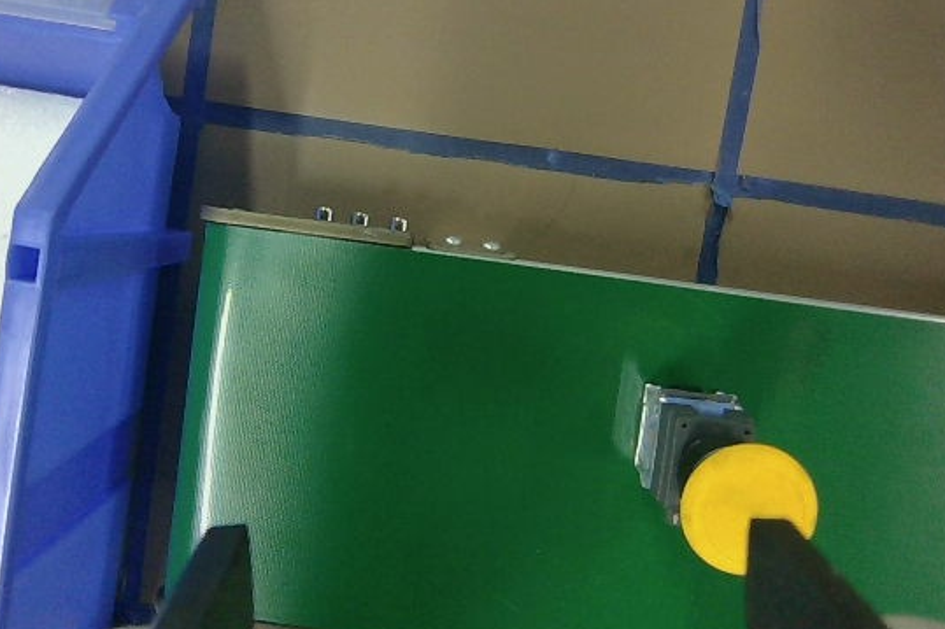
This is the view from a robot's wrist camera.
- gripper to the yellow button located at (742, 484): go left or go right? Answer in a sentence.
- To line up with the yellow button located at (742, 484), the gripper must shift right.
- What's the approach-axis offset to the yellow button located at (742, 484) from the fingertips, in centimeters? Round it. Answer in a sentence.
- Counting only the direction the gripper points, the yellow button located at (742, 484) is ahead of the jaw tips by 8 centimeters.
